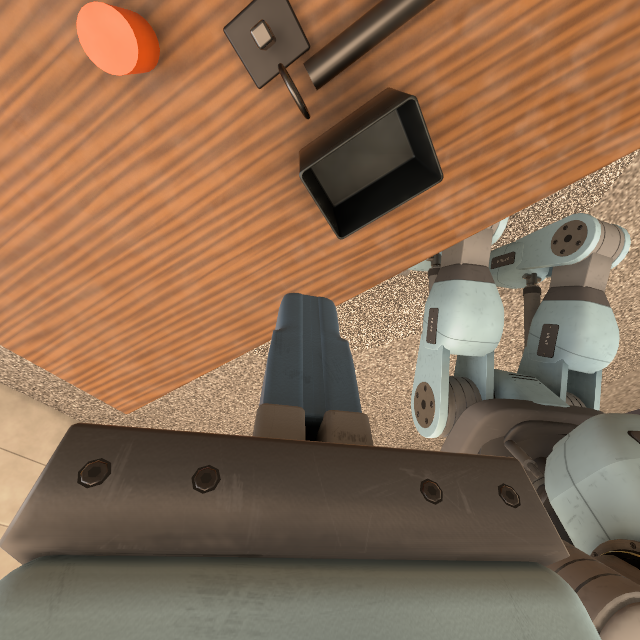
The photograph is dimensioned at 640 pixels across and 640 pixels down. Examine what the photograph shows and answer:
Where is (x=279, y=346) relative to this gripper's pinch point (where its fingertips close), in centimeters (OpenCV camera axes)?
(-0.4, 0.3, -3.7)

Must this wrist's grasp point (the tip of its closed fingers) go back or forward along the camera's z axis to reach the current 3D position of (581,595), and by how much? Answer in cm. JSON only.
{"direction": "forward", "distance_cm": 14.5}

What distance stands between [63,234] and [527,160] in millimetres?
651

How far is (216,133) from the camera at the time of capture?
391 mm

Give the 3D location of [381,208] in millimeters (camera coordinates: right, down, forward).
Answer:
(71, -129, 373)

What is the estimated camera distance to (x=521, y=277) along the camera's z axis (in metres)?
0.974

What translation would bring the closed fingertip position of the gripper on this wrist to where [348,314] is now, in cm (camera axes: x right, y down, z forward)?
(14.1, -3.0, 137.5)

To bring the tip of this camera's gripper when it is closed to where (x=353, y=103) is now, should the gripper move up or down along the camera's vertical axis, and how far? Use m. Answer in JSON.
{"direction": "up", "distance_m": 0.260}

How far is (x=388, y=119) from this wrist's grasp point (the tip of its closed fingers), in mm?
368

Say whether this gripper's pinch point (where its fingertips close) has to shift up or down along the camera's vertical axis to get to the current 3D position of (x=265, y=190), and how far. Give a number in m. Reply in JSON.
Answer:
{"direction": "up", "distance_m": 0.180}

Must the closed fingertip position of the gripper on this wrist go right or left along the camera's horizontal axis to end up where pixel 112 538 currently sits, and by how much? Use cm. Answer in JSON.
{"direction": "left", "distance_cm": 2.3}

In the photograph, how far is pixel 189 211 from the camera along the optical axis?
44.8 cm

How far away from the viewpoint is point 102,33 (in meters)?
0.285

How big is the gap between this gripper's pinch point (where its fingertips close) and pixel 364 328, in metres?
1.454

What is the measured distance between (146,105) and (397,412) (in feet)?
6.504

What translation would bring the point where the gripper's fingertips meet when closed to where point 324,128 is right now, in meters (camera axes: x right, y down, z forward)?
(0.013, -0.239, 0.263)

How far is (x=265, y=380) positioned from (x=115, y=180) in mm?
461

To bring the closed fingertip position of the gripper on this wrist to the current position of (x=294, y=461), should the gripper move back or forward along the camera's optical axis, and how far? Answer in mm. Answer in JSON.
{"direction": "back", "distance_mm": 69}

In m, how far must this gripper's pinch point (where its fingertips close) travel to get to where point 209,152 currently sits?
0.370

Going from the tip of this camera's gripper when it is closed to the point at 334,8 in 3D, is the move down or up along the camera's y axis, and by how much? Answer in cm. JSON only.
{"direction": "up", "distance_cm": 32.1}
